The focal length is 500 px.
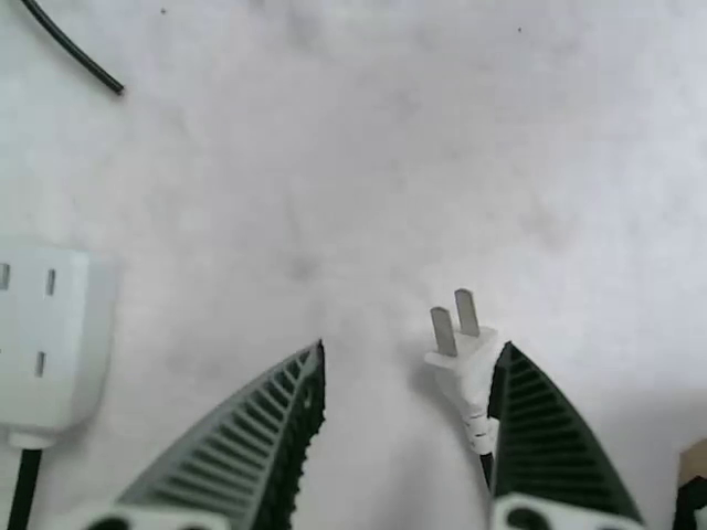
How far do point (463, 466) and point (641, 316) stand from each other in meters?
0.08

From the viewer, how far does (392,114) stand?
0.531 ft

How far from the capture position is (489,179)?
167 millimetres

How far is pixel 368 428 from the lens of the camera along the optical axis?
17.2cm

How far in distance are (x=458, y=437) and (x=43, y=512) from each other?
0.465 feet

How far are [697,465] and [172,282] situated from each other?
0.20 metres

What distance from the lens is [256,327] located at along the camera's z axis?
0.546ft

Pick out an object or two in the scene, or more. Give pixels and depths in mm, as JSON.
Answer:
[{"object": "white plastic two-prong plug", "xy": [463, 370], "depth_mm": 161}, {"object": "white plastic outlet socket", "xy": [44, 332], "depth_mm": 151}]

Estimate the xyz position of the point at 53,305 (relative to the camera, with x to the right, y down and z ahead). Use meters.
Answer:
(-0.087, 0.014, 0.151)

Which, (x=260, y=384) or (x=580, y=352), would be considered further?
(x=580, y=352)

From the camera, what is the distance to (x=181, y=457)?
0.09m

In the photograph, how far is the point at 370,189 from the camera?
0.538 ft

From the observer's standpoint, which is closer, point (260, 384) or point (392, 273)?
point (260, 384)

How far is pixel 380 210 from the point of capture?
16.5 centimetres

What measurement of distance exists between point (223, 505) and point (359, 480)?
0.10 metres

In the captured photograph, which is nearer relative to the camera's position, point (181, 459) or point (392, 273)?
point (181, 459)

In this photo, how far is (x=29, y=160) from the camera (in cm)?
15.7

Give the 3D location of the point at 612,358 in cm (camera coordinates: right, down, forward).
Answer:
(9.4, 3.5, 17.6)
